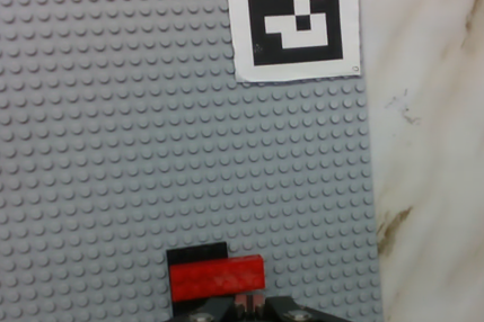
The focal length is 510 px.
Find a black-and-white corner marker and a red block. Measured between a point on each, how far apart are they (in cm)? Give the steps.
Black-and-white corner marker: pixel (292, 1), depth ~ 27.2 cm
Red block: pixel (204, 279), depth ~ 26.2 cm
Gap in the image plane ~ 15.3 cm
Depth gap = 27.2 - 26.2 = 1.0 cm
Distance = sqrt(gap in the image plane**2 + depth gap**2) = sqrt(15.3**2 + 1.0**2) = 15.3 cm
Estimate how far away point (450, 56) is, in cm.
29.8
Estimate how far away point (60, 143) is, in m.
0.25
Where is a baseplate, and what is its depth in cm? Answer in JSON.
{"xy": [94, 155], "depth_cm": 25.8}
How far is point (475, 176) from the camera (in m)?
0.31
